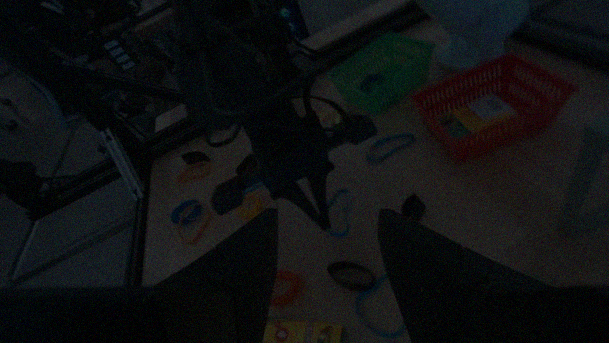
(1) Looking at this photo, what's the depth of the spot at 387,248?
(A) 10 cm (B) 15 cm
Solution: (A)
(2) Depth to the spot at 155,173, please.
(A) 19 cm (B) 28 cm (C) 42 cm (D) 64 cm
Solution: (D)
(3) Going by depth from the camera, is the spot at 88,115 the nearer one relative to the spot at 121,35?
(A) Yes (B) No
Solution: (A)
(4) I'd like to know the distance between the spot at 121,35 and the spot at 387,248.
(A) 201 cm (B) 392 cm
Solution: (A)
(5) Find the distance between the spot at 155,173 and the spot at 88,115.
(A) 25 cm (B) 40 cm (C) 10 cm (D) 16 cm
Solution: (D)
